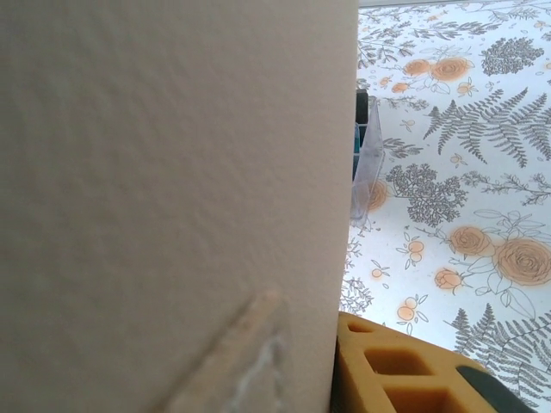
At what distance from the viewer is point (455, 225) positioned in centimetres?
30.0

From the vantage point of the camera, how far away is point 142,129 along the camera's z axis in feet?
0.141

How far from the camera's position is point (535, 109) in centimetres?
32.7

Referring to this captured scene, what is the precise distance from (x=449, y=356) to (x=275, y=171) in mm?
51

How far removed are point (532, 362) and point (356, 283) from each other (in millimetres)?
134

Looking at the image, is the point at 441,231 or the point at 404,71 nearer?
the point at 441,231

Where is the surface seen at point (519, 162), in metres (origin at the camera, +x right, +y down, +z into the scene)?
(0.222, -0.040, 0.306)

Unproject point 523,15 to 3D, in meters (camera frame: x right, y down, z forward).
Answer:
(0.293, -0.225, 0.400)

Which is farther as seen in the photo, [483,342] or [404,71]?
[404,71]

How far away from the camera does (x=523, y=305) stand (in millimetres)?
247

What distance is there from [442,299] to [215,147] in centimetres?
27.8

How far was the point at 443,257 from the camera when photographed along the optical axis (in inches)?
11.42

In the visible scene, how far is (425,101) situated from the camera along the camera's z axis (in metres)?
0.393

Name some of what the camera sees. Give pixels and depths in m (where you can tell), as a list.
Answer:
- dark teal block (360, 130)
- floral cloth (465, 172): 0.324 m

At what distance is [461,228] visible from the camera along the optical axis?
29.7cm

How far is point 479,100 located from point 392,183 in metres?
0.134

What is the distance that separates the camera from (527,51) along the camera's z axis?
0.369 metres

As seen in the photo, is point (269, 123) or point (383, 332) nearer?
point (269, 123)
